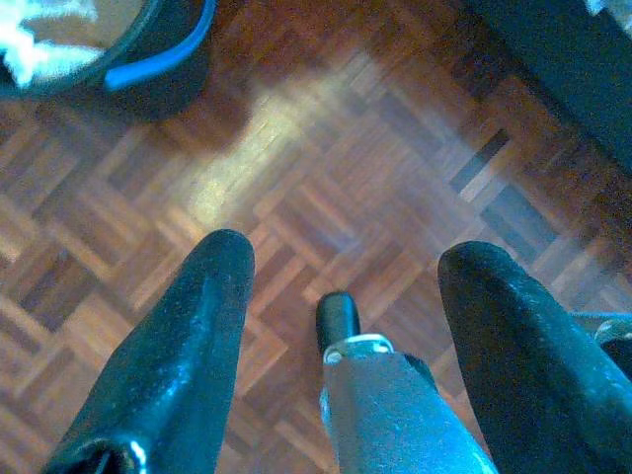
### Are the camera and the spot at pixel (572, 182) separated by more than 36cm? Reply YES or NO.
YES

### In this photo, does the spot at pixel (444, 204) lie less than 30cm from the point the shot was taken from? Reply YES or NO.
NO

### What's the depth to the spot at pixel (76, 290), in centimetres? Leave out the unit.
63.6

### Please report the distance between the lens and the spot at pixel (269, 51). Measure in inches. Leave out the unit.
24.1

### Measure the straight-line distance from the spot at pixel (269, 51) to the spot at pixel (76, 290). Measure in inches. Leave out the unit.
19.1

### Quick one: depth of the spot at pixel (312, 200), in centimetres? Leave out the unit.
63.9

